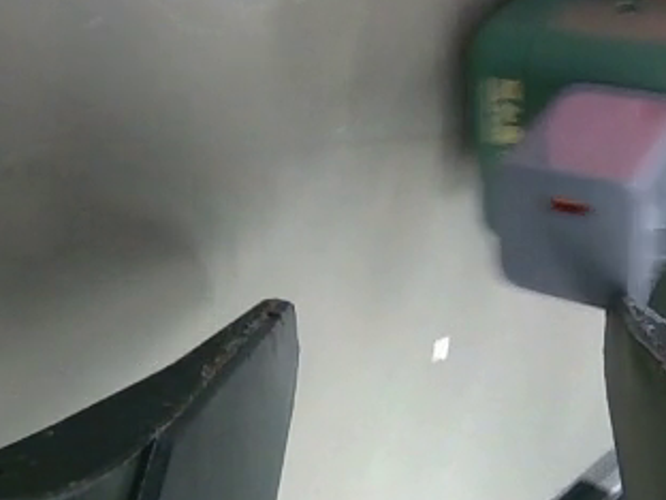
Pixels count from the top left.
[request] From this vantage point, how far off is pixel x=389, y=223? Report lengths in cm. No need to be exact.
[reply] 19 cm or so.
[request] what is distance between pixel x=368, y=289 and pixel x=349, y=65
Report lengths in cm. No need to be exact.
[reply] Approximately 6 cm.
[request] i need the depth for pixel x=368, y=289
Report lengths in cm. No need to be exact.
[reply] It's about 20 cm away.
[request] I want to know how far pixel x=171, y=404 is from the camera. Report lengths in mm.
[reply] Roughly 100 mm from the viewpoint.
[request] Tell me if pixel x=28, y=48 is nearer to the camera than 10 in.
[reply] Yes
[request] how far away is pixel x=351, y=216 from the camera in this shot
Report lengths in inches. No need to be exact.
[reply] The depth is 7 in.
